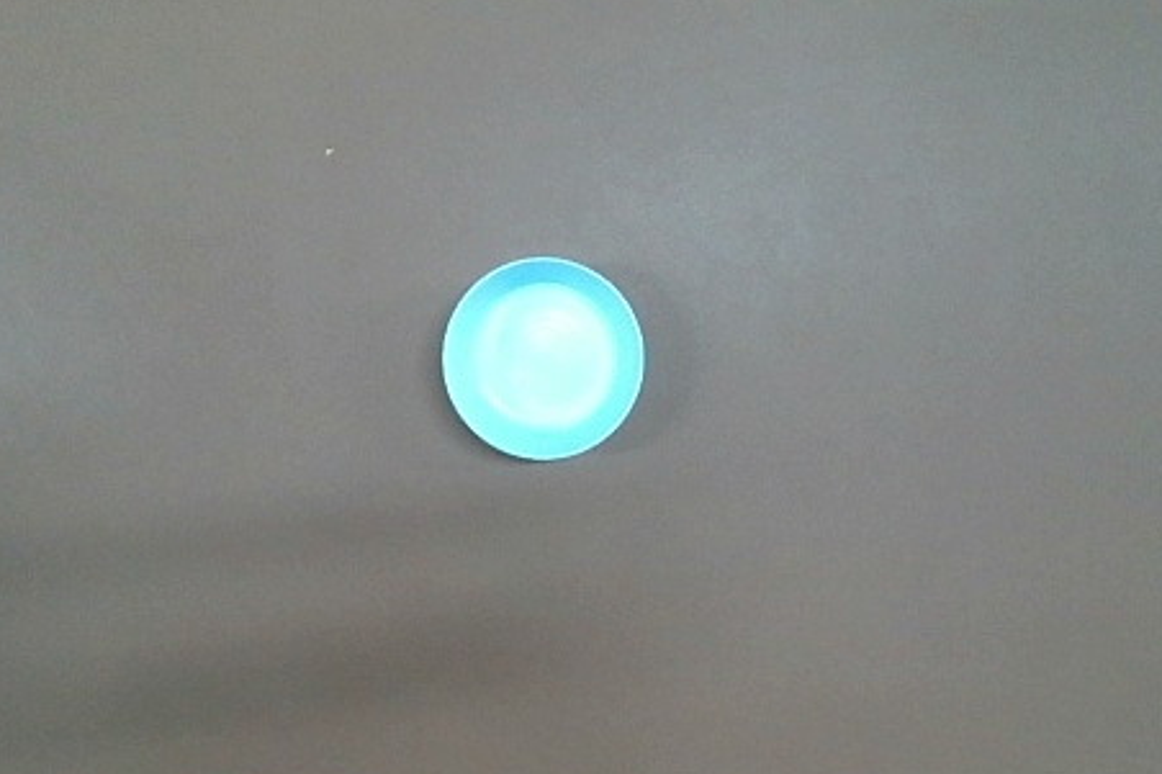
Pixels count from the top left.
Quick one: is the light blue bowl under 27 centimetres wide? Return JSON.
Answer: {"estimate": true}
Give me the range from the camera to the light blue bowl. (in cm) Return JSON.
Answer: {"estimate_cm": 62.1}
